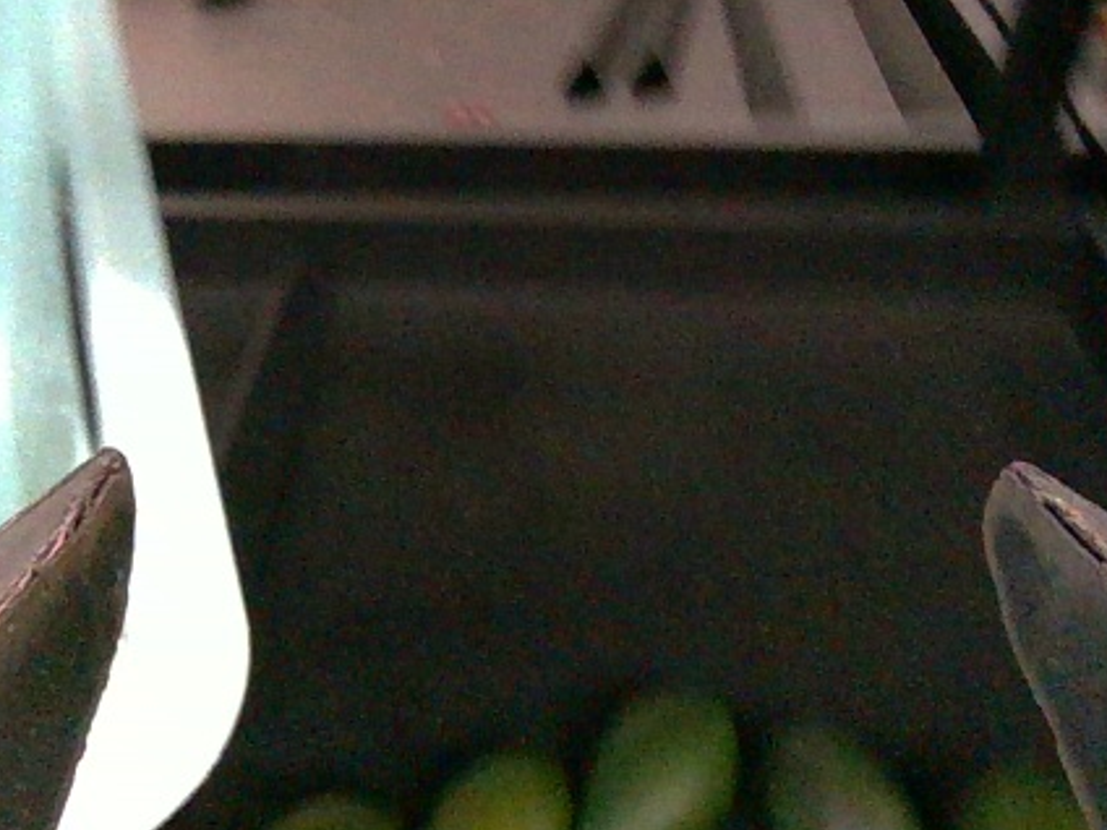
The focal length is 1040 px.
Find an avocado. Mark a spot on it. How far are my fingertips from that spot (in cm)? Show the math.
Where the fingertips would meet: at (555, 493), depth ≈ 10.0 cm
Avocado: at (667, 758), depth ≈ 45.0 cm
Forward = object depth − fingertip depth = 45.0 − 10.0 = 35.0 cm
Right of the fingertips ≈ 7.6 cm
Down from the fingertips ≈ 19.5 cm
Straight-line distance = √(forward² + right² + down²) = √(35.0² + 7.6² + 19.5²) = 40.8 cm
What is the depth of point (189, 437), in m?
0.217
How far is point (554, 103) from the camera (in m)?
1.023
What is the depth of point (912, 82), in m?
0.985
